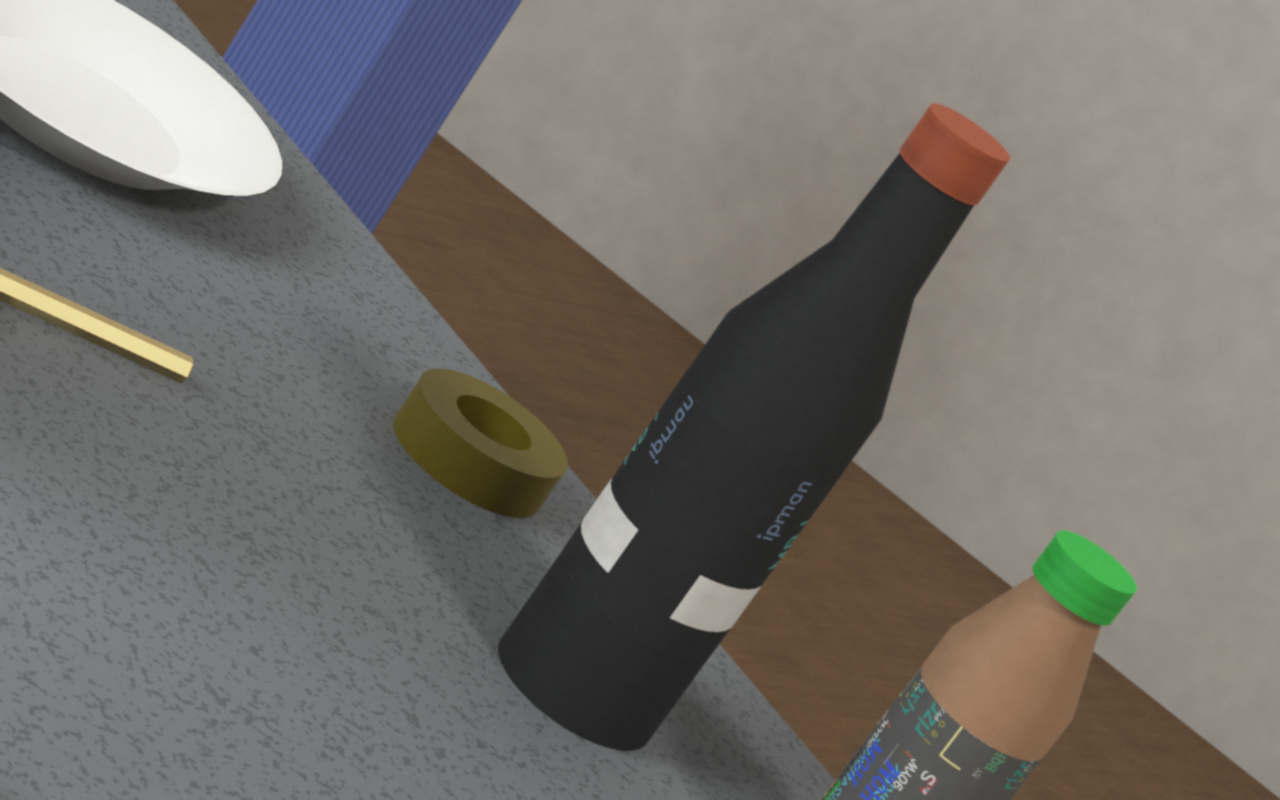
estimated 3D distance, the spot at <591, 561> to the bottle at pixel <994, 686> ... 14 cm
measured depth of the bottle at pixel <994, 686> ... 102 cm
lens-to-spot at <926, 137> distance ... 103 cm
the spot at <591, 561> range from camera ... 108 cm
depth to the spot at <169, 50> ... 134 cm
